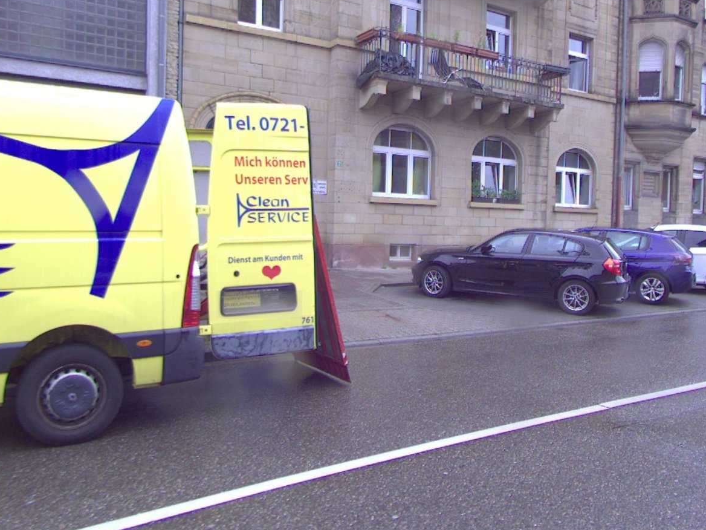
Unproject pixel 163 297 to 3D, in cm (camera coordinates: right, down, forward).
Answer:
(-140, 23, 446)

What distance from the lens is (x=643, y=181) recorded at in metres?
21.9

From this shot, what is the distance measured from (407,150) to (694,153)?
1419 centimetres

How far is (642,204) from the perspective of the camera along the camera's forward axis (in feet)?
71.0

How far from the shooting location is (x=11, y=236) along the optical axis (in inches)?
156

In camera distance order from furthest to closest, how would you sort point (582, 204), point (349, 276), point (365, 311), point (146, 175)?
point (582, 204), point (349, 276), point (365, 311), point (146, 175)

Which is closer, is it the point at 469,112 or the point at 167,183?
the point at 167,183

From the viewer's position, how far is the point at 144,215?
4.38 metres

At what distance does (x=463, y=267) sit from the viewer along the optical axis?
11.5 meters

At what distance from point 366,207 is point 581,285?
20.7 feet

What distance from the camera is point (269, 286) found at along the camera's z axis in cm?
490

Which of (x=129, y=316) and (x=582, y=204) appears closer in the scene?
(x=129, y=316)

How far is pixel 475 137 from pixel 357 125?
12.7 ft

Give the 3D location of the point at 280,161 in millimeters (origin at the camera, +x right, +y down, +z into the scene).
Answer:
(-597, -824, 4908)

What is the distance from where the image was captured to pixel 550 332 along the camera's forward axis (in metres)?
8.75

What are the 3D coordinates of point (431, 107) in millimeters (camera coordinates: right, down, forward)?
(2090, -3995, 15490)

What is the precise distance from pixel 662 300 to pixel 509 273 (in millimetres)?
3611

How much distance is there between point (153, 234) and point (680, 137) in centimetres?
2342

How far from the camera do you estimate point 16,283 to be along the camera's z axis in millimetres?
3931

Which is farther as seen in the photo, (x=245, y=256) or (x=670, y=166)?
(x=670, y=166)

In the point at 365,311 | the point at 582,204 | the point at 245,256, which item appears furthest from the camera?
the point at 582,204

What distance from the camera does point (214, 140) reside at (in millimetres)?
4660

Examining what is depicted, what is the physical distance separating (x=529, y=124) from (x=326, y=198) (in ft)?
23.3
